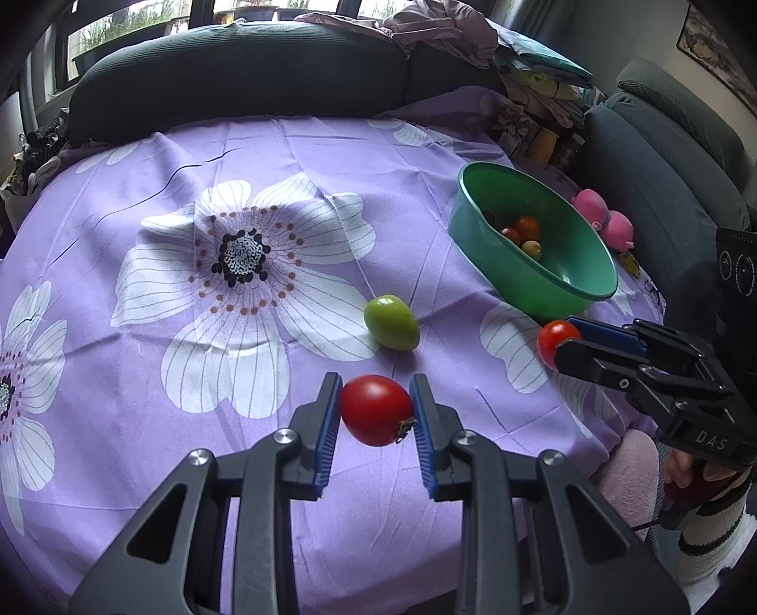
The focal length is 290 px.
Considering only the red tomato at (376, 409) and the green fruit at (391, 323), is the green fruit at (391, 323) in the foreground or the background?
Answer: The background.
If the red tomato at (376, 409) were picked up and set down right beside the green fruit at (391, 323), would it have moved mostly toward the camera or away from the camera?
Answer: Away from the camera.
